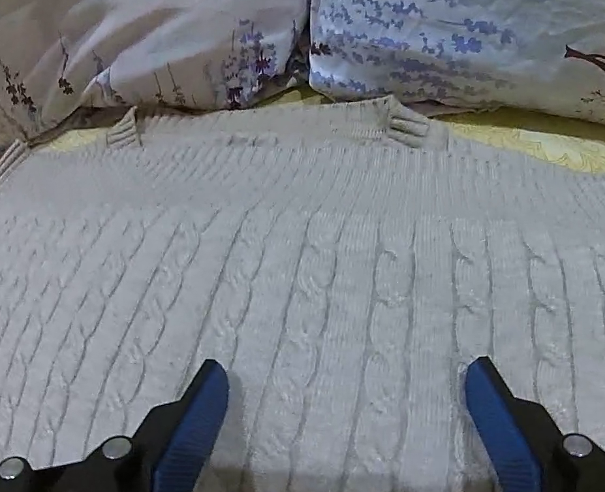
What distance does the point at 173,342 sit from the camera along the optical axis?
0.414ft

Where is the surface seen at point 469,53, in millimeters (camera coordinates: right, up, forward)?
(87, 105, 185)

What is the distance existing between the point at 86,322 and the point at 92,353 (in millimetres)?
15

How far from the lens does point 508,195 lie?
0.524 feet

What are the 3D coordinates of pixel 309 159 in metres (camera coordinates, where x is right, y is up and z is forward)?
(0.003, 0.045, 0.204)

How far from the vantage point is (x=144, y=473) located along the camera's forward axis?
0.067 m

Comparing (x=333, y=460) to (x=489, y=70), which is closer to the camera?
(x=333, y=460)

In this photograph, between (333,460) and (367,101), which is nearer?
(333,460)

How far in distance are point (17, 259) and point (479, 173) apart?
0.771ft

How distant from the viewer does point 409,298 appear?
0.412 feet

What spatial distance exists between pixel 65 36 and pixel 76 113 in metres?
0.070

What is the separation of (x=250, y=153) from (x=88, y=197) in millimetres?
94

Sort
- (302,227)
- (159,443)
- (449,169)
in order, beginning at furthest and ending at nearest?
1. (449,169)
2. (302,227)
3. (159,443)

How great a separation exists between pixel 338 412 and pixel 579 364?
76mm

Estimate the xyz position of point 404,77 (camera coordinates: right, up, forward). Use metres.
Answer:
(0.055, 0.096, 0.207)

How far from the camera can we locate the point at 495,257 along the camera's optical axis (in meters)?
0.132

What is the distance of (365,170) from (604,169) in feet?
0.485

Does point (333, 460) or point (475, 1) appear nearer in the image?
point (333, 460)

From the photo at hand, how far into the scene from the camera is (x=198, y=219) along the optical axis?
0.559 ft

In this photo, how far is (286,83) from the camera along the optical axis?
261 mm

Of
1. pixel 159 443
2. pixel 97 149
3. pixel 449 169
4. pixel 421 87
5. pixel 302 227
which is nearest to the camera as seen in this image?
pixel 159 443

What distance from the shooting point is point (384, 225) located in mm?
152

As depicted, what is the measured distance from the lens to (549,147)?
20.1 cm
